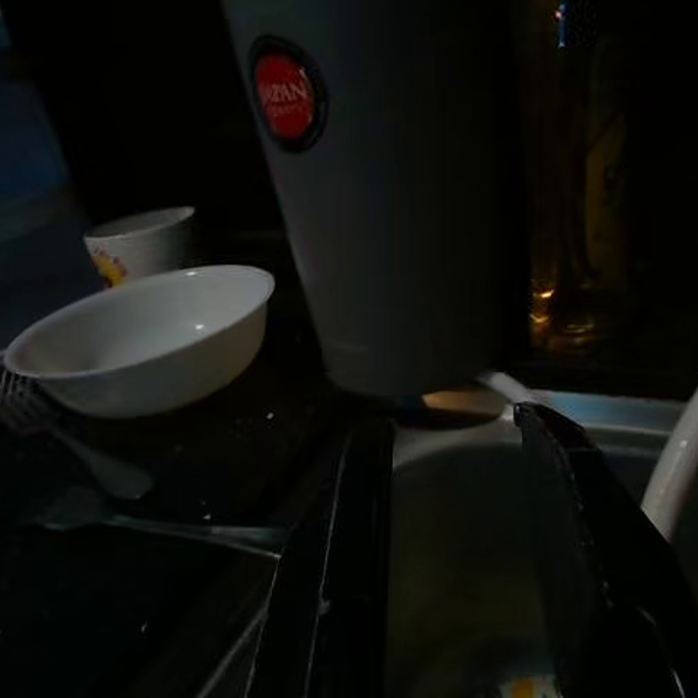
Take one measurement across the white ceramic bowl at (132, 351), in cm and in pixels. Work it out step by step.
Physical size: about 12.2 cm
Endpoints: (39, 380), (265, 310)
Size in the image = sqrt((265 - 39)^2 + (380 - 310)^2) = 237 px
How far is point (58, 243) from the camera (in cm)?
46.6
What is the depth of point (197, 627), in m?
0.215
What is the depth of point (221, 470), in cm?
28.2
